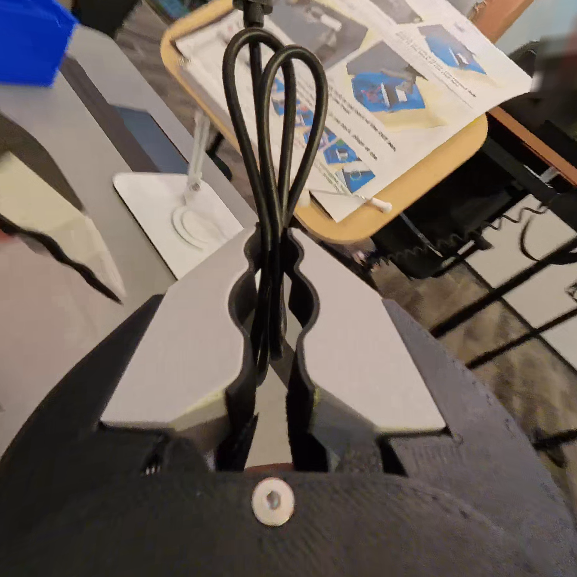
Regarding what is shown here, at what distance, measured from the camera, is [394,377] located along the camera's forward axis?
0.075 meters

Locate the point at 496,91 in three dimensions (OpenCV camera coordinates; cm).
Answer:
(23.1, -22.3, 38.5)

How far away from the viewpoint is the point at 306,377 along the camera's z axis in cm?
7.4

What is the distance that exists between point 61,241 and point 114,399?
145 mm

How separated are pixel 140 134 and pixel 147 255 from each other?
270mm

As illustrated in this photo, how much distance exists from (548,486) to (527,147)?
1.596 meters

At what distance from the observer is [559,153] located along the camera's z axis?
1.218 meters

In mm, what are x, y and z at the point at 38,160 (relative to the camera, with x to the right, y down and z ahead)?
(-127, -65, 164)

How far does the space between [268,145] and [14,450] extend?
4.17 inches

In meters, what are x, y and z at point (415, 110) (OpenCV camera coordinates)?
(0.131, -0.189, 0.357)

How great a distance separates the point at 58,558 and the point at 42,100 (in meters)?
0.594

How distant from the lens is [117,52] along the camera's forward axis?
670 millimetres

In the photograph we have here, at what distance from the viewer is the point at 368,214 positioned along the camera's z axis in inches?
13.27

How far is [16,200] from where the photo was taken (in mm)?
158

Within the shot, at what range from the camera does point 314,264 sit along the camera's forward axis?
10.8 cm

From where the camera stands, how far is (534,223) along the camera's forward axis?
11.798 ft

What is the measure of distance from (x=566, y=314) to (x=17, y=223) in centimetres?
148.5

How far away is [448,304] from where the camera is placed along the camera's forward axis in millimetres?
3174
